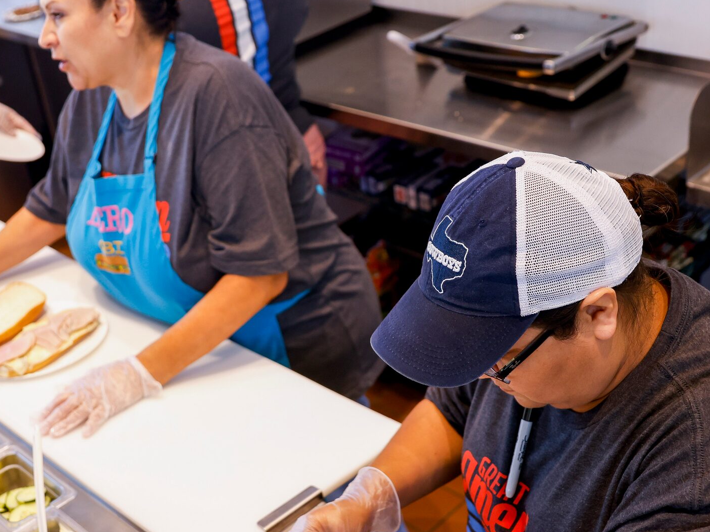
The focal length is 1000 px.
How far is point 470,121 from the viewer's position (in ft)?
11.4

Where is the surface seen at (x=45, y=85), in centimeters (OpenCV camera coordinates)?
(-157, -92, 497)

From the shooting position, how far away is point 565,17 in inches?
143

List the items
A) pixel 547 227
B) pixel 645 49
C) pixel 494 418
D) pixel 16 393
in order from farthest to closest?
1. pixel 645 49
2. pixel 16 393
3. pixel 494 418
4. pixel 547 227

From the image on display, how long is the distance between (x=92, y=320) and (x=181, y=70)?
0.63 meters

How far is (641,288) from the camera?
131cm

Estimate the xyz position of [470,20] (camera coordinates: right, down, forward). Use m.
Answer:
(0.42, -0.90, 3.75)

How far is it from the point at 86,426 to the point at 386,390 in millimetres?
2273

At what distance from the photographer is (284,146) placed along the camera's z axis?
2.23 meters

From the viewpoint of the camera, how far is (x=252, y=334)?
2.40m

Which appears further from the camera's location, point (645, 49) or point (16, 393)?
point (645, 49)

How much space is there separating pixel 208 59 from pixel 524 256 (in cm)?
123

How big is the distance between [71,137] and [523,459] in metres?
1.46

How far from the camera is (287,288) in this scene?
2.36m

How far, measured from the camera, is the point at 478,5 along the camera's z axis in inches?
163

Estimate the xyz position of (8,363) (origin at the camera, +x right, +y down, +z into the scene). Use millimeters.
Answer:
(-775, 220, 2178)

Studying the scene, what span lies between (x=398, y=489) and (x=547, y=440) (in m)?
0.35

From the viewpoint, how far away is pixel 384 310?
444 centimetres

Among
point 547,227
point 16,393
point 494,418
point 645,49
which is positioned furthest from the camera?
point 645,49

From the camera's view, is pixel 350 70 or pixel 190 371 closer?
pixel 190 371

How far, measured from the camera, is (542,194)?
120 cm

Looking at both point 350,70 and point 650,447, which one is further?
point 350,70

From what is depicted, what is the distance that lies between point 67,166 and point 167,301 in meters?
0.48
